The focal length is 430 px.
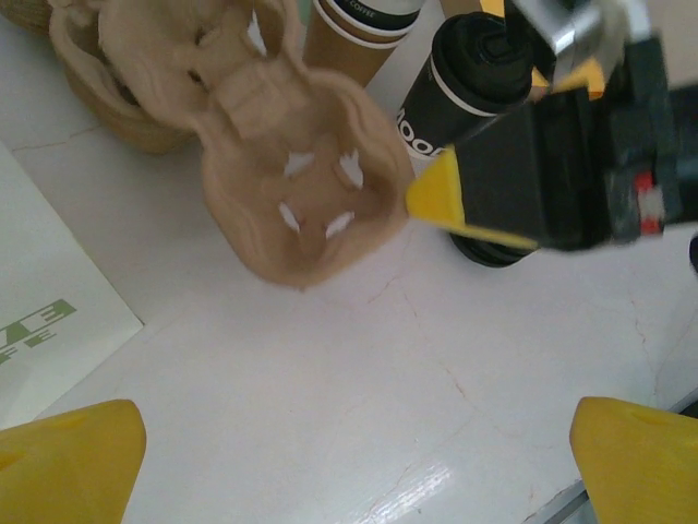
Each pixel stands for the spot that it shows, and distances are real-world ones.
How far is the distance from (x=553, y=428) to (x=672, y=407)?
0.16 metres

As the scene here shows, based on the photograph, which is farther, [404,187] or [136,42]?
[136,42]

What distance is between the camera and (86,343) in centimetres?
23.3

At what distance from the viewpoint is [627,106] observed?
0.14m

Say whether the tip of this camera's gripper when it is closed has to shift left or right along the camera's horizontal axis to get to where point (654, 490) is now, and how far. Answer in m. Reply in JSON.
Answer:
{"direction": "right", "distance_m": 0.049}

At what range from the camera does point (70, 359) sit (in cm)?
23.6

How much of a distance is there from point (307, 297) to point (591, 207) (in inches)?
8.94

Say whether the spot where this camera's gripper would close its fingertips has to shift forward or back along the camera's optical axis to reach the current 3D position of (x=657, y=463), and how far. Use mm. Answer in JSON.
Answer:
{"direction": "back", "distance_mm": 24}

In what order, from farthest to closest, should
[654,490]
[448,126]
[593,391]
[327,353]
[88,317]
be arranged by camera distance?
[593,391] > [448,126] > [327,353] > [88,317] > [654,490]

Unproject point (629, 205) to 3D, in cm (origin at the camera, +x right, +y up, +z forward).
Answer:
(9.4, 1.9, 14.2)

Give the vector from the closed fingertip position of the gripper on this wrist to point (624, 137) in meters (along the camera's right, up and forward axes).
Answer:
(0.089, 0.076, 0.046)

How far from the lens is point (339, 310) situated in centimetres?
35.2

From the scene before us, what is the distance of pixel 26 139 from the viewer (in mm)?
310

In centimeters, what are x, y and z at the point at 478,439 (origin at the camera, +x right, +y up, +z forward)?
(10.8, -15.0, 36.0)

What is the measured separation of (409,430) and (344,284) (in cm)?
12.9

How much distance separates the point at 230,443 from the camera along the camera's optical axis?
0.972 feet

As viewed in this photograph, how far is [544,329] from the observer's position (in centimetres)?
41.8

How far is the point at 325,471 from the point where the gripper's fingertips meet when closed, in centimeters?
24.9

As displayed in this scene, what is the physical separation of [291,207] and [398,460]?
21.4 cm

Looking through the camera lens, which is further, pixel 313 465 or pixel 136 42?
pixel 313 465

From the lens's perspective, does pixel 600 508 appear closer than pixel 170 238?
Yes

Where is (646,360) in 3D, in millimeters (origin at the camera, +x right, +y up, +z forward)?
(315, -106, 451)

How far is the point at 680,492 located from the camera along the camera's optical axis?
6.5cm

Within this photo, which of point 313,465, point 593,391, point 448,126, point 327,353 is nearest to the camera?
point 313,465

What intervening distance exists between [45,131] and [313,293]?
235 millimetres

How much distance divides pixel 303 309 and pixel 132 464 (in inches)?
9.87

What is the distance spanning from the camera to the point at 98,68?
0.27 metres
